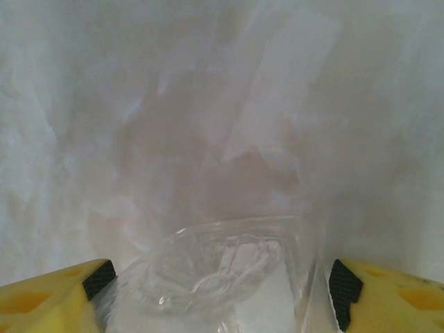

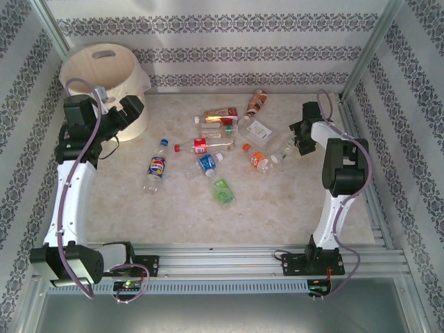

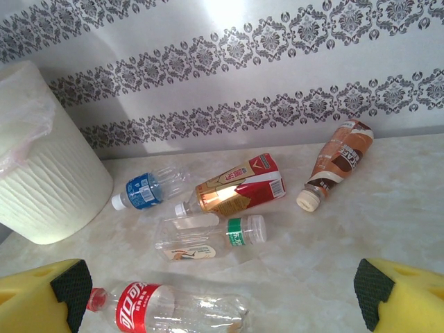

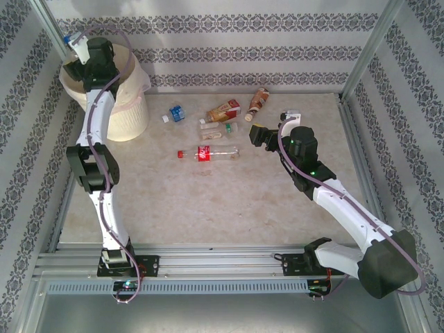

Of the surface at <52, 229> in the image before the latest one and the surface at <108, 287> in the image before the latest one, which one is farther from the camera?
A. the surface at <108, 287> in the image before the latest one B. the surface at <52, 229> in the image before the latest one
B

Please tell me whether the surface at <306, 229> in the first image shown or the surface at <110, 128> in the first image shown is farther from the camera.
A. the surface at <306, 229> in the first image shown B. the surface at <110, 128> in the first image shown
B

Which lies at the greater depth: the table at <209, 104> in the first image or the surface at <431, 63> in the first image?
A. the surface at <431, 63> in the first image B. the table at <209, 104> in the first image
B

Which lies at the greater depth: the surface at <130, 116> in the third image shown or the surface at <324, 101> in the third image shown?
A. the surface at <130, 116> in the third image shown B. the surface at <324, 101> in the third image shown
A

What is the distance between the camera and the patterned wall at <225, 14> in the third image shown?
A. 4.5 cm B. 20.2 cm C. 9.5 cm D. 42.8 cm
D

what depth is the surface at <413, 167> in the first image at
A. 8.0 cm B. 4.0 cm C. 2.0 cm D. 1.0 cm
A

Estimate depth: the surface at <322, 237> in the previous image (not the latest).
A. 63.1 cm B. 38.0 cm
B

